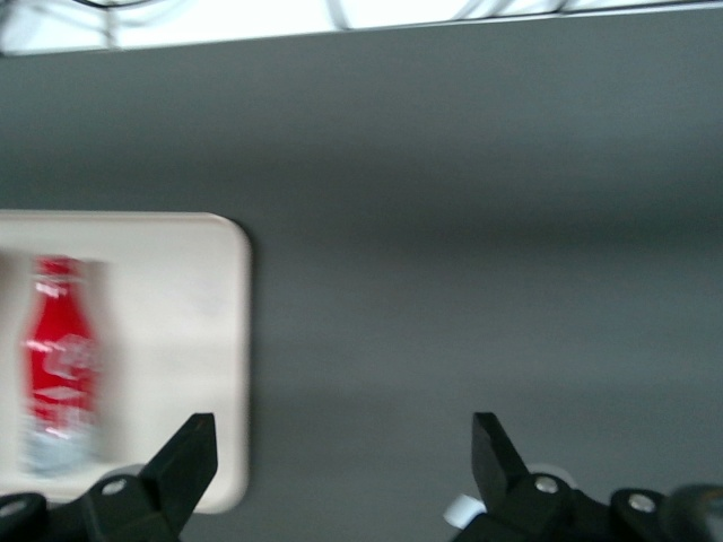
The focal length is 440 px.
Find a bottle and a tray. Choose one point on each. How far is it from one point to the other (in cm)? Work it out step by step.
Bottle: at (59, 344), depth ~ 38.0 cm
Tray: at (166, 287), depth ~ 40.3 cm
Offset across the image ~ 9.9 cm
Depth offset = 40.3 - 38.0 = 2.3 cm
Straight-line distance = sqrt(offset across the image**2 + depth offset**2) = sqrt(9.9**2 + 2.3**2) = 10.2 cm
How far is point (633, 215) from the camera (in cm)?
37.9
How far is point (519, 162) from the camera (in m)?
0.39
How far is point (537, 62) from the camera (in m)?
0.39
